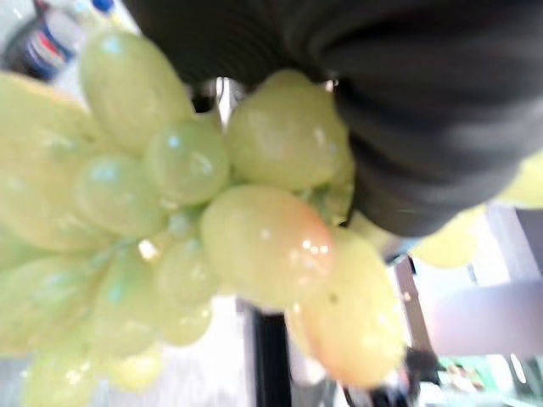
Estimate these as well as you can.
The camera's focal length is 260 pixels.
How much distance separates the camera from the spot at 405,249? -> ~8.5 centimetres
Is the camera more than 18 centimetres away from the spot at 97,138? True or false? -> false
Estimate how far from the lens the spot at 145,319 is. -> ~8.7 centimetres
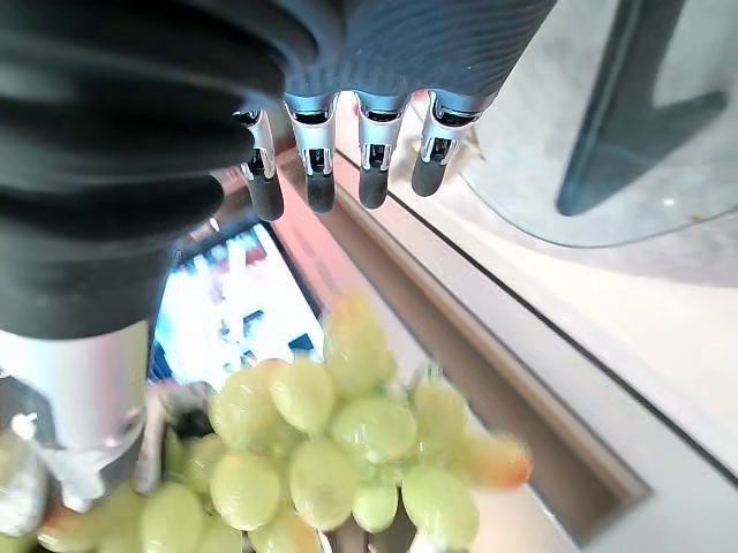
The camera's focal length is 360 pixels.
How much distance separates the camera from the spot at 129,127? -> ~4.6 centimetres
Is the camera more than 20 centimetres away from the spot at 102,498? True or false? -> false
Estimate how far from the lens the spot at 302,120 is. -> ~14.5 centimetres
